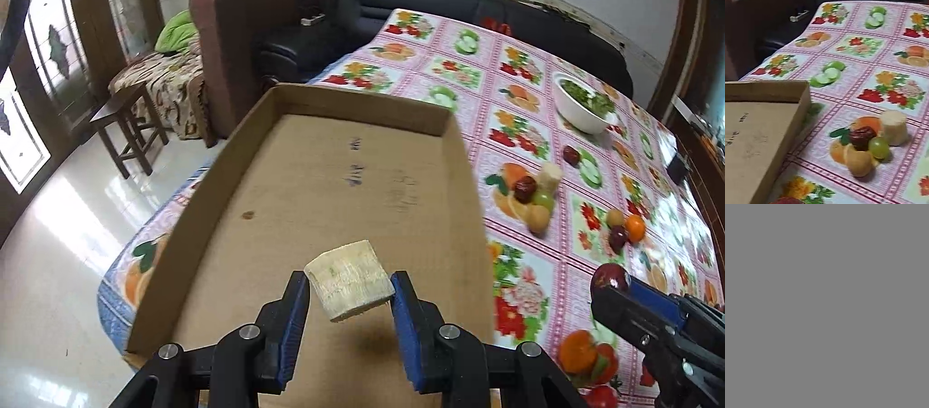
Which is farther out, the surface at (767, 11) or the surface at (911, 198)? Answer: surface at (767, 11)
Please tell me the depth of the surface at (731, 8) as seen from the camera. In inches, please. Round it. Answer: 50
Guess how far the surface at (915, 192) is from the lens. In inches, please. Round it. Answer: 8
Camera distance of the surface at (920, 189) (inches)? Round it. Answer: 8
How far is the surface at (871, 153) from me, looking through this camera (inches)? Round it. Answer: 10
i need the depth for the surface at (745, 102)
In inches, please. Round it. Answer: 15
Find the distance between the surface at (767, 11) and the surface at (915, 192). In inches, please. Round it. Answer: 61
